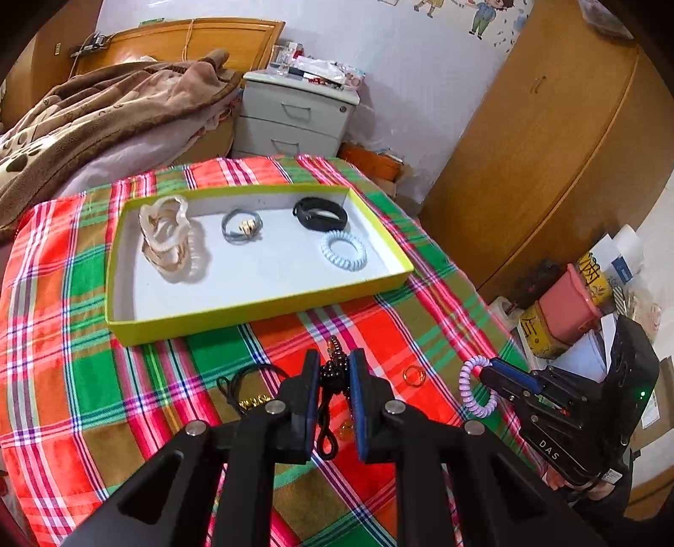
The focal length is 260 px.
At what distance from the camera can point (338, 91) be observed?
743 millimetres

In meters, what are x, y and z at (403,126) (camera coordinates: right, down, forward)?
(0.347, -0.772, 1.181)

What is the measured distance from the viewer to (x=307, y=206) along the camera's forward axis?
305 millimetres

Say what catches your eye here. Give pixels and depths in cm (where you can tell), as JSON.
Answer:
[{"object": "yellow-green tray", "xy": [252, 311], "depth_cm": 18.5}, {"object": "pale blue coil tie", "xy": [343, 250]}, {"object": "black band", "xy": [320, 213]}, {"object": "dark beaded necklace", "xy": [333, 379]}, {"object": "grey nightstand", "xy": [295, 120], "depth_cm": 78.7}, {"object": "grey hair tie", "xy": [242, 226]}]

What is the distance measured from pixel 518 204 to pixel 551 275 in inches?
11.32

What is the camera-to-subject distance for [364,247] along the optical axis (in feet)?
0.98

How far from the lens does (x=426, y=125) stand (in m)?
1.16

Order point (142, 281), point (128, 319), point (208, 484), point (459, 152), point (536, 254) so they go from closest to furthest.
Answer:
1. point (208, 484)
2. point (128, 319)
3. point (142, 281)
4. point (536, 254)
5. point (459, 152)

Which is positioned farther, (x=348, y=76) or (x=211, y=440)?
(x=348, y=76)

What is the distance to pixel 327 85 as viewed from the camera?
762 mm

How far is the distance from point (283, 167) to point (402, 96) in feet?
3.58

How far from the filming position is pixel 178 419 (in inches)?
5.14

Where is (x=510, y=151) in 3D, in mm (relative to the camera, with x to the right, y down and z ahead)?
(670, -487, 767)

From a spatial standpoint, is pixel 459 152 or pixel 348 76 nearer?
pixel 348 76

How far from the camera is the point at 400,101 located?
42.70 inches

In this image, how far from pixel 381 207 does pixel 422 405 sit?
290mm

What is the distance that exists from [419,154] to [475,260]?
0.71 meters

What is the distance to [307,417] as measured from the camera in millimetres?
70
